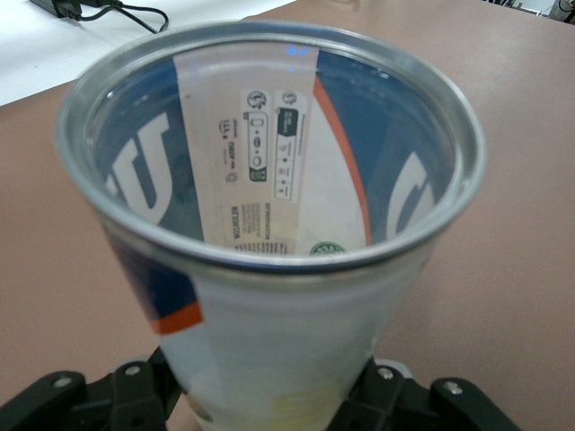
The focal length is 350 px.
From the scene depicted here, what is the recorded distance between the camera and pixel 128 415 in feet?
0.279

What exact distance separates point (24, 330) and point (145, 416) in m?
0.211

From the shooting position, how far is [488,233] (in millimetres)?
331

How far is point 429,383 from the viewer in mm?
233

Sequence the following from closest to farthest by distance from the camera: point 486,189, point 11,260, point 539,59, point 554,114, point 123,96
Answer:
1. point 123,96
2. point 11,260
3. point 486,189
4. point 554,114
5. point 539,59

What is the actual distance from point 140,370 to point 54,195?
27.7cm

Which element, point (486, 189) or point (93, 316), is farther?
point (486, 189)

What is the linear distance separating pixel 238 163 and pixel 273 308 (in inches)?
3.22

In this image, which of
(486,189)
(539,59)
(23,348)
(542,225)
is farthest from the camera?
(539,59)

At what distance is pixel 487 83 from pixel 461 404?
0.597 meters

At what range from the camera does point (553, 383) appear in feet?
0.786

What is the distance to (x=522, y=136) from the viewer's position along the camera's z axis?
45.4 cm

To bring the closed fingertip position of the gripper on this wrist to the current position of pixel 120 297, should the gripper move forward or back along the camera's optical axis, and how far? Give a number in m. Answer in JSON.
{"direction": "forward", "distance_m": 0.092}

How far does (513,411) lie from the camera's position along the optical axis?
0.225 meters

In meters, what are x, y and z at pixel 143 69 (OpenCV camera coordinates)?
(-0.042, -0.043, 0.098)

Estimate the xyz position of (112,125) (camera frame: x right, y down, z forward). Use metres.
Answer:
(-0.047, -0.025, 0.092)

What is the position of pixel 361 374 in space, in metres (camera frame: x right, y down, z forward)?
(0.024, 0.052, 0.116)

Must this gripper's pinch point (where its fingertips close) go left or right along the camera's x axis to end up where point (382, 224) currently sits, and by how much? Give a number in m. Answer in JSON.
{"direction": "right", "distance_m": 0.043}

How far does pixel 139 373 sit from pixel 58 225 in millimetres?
242

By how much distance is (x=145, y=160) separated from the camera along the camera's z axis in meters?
0.106

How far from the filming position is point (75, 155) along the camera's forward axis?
0.071 metres

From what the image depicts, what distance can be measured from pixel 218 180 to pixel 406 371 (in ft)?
0.320

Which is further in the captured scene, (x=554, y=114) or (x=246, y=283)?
(x=554, y=114)

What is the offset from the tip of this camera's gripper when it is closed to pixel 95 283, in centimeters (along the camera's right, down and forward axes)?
(-13.8, -1.4, 9.9)

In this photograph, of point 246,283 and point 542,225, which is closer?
point 246,283

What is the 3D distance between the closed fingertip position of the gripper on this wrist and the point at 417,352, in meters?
0.135

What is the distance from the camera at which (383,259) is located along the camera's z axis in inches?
2.50
